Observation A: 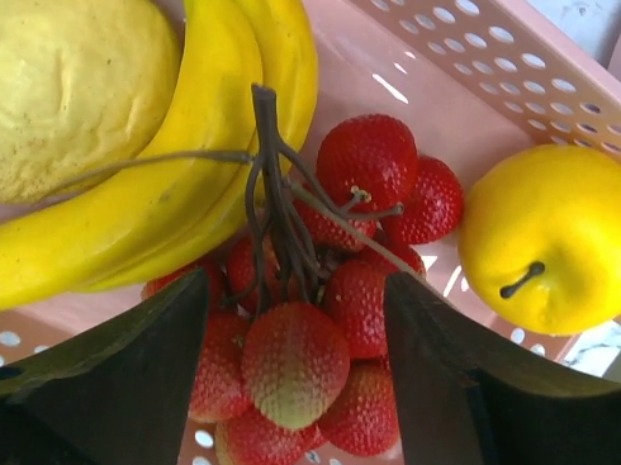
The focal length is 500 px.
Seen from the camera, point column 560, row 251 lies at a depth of 7.1 inches.
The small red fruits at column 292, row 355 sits 6.1 inches from the camera.
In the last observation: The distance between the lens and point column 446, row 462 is 3.4 inches.
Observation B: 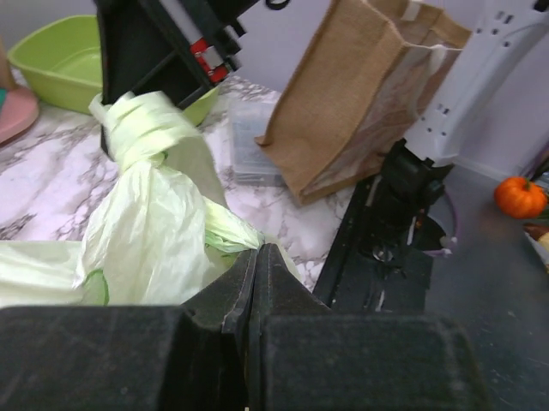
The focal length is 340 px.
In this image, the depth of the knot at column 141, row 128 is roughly 5.6 inches.
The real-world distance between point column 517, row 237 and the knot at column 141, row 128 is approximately 26.6 inches.
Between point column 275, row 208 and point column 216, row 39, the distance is 15.5 inches.
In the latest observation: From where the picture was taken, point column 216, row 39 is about 6.1 inches away.
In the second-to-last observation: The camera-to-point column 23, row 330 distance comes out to 8.4 inches.
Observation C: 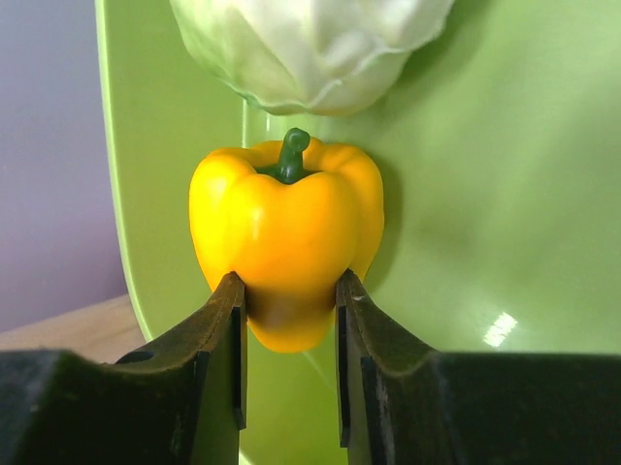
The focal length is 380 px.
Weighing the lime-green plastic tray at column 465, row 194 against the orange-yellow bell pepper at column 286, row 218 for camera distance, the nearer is the orange-yellow bell pepper.
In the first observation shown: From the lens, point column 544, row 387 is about 2.5 inches away.
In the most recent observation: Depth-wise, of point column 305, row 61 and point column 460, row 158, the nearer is point column 305, row 61.
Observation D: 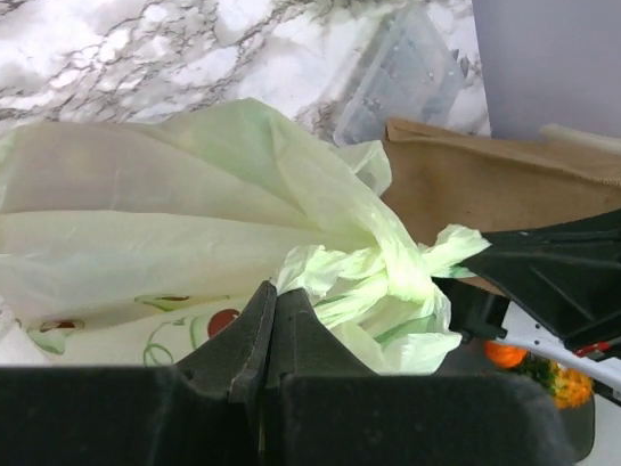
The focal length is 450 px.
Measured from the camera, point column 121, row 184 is 13.6 inches away.
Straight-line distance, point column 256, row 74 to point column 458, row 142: 8.3 inches.
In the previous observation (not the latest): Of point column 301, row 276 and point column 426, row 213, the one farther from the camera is point column 426, row 213.
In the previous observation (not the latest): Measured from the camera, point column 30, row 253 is 9.9 inches away.
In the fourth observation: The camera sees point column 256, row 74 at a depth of 17.7 inches.
